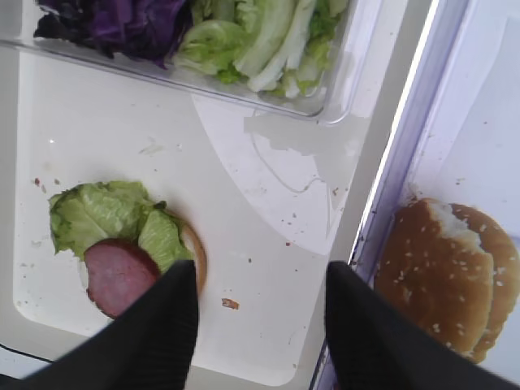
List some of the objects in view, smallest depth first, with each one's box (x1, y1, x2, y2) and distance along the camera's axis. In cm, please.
sesame burger bun: [375, 199, 493, 358], 18.8 cm
sesame burger bun: [451, 204, 520, 362], 19.4 cm
chopped green lettuce: [234, 0, 296, 77], 21.0 cm
chopped green lettuce: [248, 0, 316, 92], 21.2 cm
green lettuce leaf: [310, 0, 341, 41], 21.4 cm
purple cabbage: [34, 0, 193, 67], 21.4 cm
chopped green lettuce: [173, 20, 246, 76], 21.8 cm
chopped green lettuce: [216, 63, 242, 84], 22.6 cm
clear plastic container: [352, 0, 520, 384], 24.3 cm
clear plastic container: [0, 0, 381, 124], 24.5 cm
green lettuce leaf: [50, 186, 109, 260], 24.8 cm
chopped green lettuce: [50, 181, 193, 271], 25.1 cm
green lettuce leaf: [138, 210, 193, 272], 25.6 cm
pink sausage slice: [84, 239, 160, 318], 25.9 cm
sesame burger bun: [167, 210, 207, 295], 27.1 cm

